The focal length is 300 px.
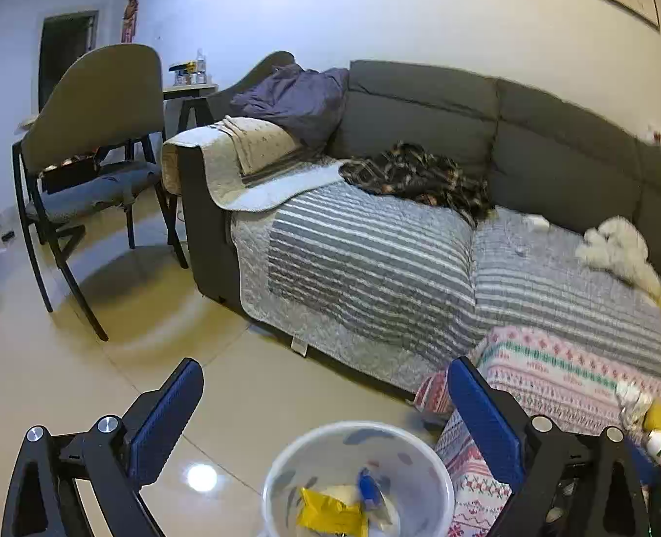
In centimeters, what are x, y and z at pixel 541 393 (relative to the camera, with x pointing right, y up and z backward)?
(29.0, -16.8, -31.0)

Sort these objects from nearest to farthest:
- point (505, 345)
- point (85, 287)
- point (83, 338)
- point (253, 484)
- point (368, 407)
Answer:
point (505, 345) < point (253, 484) < point (368, 407) < point (83, 338) < point (85, 287)

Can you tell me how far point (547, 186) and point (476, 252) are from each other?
0.450 meters

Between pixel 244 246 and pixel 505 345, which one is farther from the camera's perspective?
pixel 244 246

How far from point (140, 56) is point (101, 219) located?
131.3cm

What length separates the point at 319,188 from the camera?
709mm

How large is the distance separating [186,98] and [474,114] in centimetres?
158.2

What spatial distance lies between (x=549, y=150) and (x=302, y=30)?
46.32 inches

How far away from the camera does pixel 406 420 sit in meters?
0.613

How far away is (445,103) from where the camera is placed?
2.758 ft

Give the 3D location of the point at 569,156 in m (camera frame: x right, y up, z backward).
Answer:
(0.759, 0.364, -0.685)

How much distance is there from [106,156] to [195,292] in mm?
616

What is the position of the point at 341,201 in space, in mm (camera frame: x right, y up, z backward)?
(23, 147, -648)

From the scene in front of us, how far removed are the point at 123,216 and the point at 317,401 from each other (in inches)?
62.22

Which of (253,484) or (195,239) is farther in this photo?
(195,239)

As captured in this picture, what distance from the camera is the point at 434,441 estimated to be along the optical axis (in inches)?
22.22

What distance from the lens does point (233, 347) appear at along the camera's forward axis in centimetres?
77.2

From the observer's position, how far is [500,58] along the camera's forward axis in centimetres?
79.5

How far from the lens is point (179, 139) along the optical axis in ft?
2.149

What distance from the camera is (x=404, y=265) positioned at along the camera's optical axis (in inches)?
20.39

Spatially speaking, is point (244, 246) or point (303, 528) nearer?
point (303, 528)

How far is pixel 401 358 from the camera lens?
1.921 ft

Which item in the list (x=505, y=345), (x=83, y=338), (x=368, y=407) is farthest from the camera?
(x=83, y=338)
